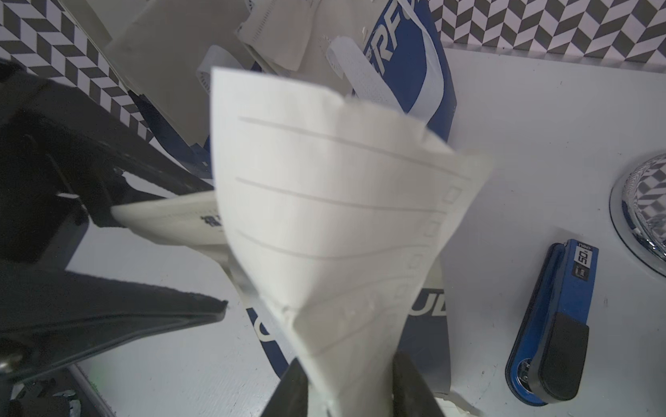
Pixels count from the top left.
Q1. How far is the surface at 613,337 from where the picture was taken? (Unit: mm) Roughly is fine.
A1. 269

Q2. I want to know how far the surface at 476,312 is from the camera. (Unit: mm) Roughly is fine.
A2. 298

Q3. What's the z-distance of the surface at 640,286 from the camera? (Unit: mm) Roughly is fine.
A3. 281

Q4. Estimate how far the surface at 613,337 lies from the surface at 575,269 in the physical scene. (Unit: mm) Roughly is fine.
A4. 79

